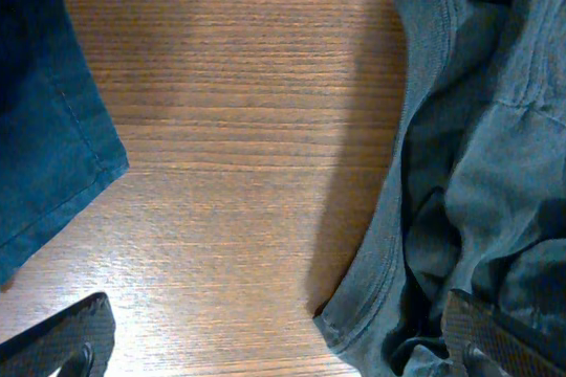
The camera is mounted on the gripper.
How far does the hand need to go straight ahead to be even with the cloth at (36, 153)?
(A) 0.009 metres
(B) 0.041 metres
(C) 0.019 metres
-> B
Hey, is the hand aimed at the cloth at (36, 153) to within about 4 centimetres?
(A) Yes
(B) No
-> B
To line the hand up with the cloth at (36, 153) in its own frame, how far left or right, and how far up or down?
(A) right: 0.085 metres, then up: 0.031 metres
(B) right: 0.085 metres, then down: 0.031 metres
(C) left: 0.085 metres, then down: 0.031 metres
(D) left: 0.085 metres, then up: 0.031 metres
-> D
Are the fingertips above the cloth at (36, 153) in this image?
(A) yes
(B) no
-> B
